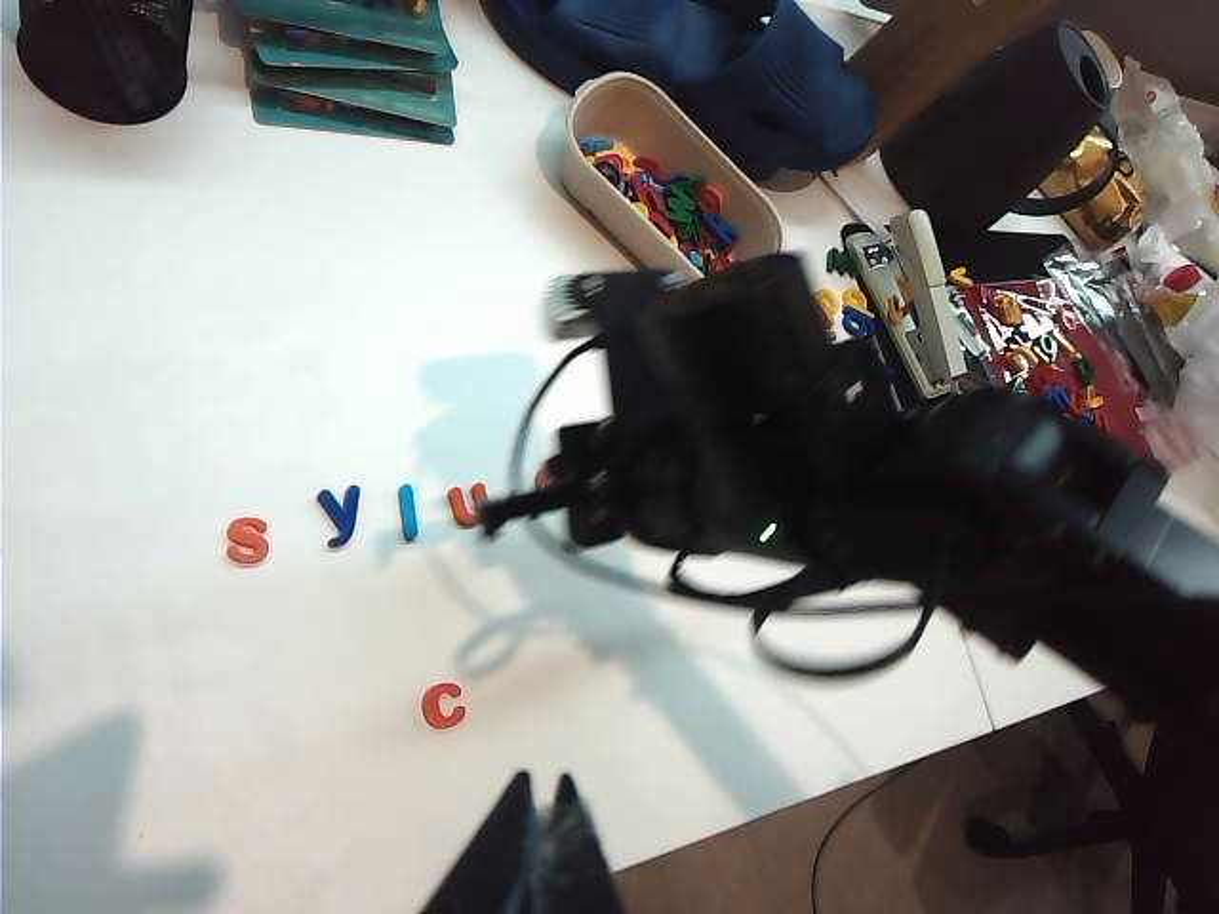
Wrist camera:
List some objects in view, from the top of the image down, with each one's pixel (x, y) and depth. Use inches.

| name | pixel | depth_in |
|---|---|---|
| teal card pack | [277, 44] | 20.7 |
| black mesh cup | [124, 61] | 18.8 |
| blue slipper | [774, 94] | 25.9 |
| teal card pack | [414, 96] | 23.0 |
| teal card pack | [271, 105] | 21.4 |
| beige plastic container | [631, 109] | 25.9 |
| black cylindrical speaker | [974, 157] | 31.7 |
| stapler | [903, 275] | 30.2 |
| red letter c | [431, 709] | 18.4 |

